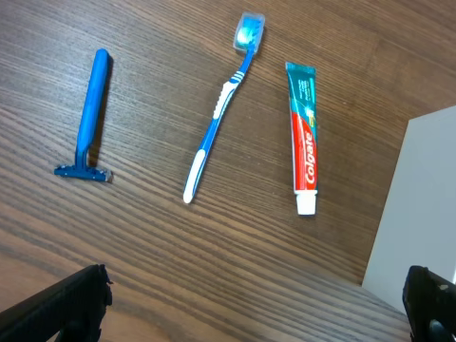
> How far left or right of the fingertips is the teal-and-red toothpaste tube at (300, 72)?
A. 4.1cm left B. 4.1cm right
B. 4.1cm right
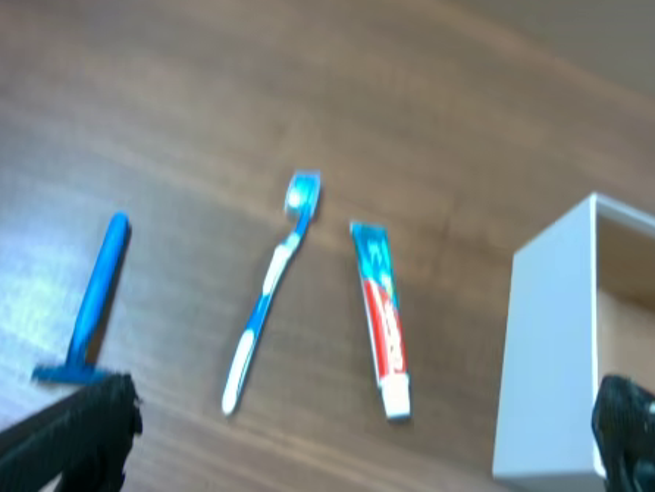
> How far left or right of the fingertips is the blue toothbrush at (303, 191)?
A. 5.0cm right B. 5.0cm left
B. 5.0cm left
